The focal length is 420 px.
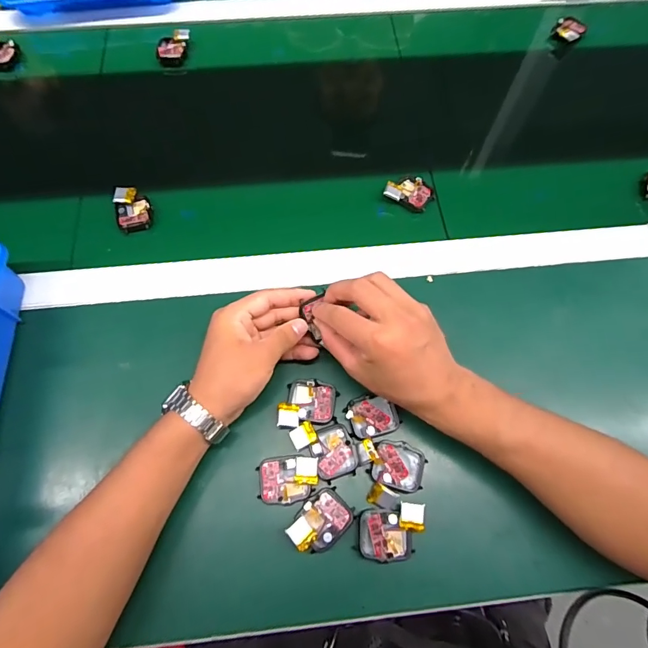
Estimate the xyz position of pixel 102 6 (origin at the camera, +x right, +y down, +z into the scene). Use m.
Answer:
(-0.305, -0.435, 0.573)

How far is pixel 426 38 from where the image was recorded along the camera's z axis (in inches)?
28.61

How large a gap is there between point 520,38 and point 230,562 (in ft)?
2.823

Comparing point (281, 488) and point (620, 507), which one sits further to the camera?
point (281, 488)

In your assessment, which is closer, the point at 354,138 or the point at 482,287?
the point at 482,287

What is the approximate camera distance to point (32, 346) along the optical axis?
402mm

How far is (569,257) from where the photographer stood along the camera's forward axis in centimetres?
45.3

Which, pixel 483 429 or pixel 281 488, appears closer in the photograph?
pixel 483 429

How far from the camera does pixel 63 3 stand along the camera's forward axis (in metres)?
0.568

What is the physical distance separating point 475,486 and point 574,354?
170mm

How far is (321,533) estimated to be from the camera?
0.342 meters

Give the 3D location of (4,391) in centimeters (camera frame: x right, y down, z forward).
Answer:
(-29.5, 6.2, 38.5)

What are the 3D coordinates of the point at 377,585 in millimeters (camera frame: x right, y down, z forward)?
(43, 209, 334)

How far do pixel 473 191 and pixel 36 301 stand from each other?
67.7 centimetres

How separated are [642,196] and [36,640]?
27.34 inches

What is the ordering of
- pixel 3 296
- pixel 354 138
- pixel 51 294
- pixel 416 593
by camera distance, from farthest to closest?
1. pixel 354 138
2. pixel 51 294
3. pixel 3 296
4. pixel 416 593

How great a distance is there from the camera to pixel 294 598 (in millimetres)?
336

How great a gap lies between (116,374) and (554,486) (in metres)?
0.388

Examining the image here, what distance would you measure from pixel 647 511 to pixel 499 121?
0.763 m

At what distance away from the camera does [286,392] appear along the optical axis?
1.277ft

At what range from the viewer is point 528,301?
1.428 feet

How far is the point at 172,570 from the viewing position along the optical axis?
12.94 inches

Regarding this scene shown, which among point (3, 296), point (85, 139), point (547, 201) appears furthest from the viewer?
point (85, 139)
